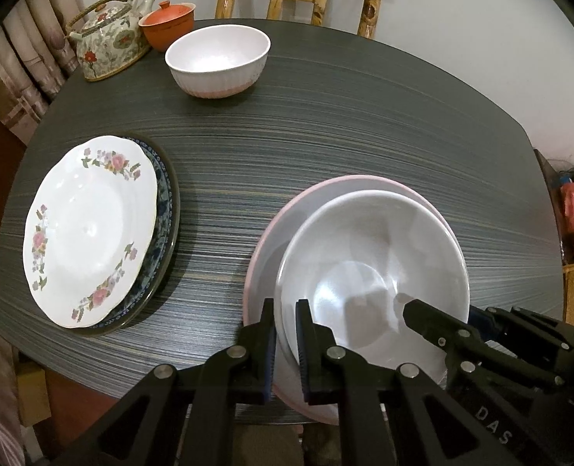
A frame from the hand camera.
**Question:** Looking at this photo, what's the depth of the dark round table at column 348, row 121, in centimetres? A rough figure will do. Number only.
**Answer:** 25

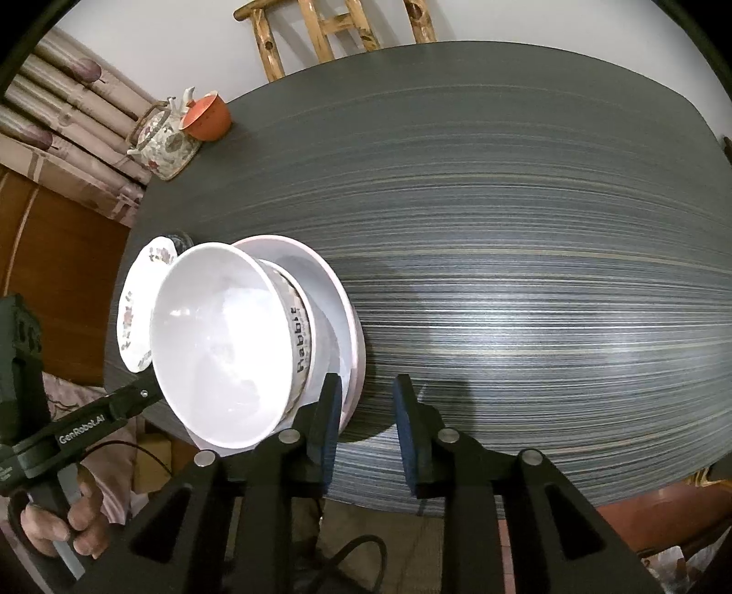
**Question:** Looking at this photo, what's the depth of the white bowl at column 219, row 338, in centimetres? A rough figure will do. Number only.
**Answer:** 16

